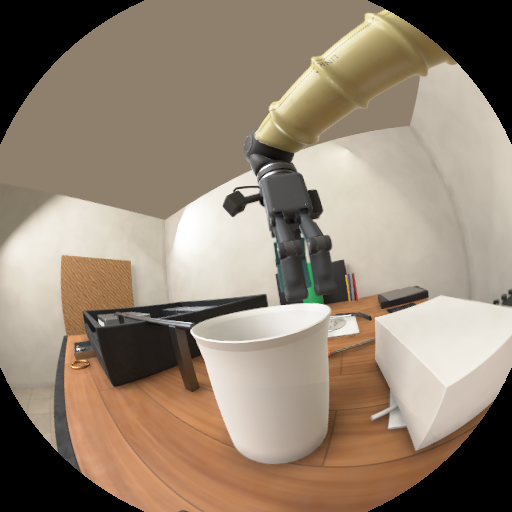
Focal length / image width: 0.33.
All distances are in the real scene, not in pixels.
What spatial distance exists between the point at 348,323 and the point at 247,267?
49.07 inches

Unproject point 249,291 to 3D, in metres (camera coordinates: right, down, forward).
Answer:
(-0.068, 0.372, 1.735)

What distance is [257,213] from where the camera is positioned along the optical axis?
5.785 ft

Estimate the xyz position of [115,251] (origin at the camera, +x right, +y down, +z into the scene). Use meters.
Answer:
(-1.954, -0.063, 1.767)

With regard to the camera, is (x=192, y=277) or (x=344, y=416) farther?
(x=192, y=277)

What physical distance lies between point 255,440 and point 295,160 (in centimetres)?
198.8

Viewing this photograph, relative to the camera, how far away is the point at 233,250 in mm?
1874

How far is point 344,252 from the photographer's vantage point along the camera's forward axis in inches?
51.94

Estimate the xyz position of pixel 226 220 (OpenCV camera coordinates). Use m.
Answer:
(-0.353, -0.425, 1.960)

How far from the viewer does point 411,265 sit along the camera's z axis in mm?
1003

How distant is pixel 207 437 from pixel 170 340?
39.9 centimetres

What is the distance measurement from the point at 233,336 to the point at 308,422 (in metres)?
0.185

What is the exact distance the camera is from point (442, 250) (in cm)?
83.1

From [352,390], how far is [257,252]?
1541 millimetres

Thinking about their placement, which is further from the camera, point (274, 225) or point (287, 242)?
point (274, 225)

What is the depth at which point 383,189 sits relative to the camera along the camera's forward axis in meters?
1.151

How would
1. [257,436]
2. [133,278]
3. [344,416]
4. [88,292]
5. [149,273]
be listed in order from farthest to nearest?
[149,273] > [133,278] > [88,292] > [344,416] > [257,436]

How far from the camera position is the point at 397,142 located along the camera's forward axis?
3.374ft

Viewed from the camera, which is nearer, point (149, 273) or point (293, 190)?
point (293, 190)

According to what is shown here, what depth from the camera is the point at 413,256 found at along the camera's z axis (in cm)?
99.7

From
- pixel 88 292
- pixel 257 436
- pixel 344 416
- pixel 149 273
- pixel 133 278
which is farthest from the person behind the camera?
pixel 149 273

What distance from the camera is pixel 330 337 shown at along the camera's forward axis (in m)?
0.568

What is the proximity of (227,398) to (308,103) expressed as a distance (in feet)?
1.082
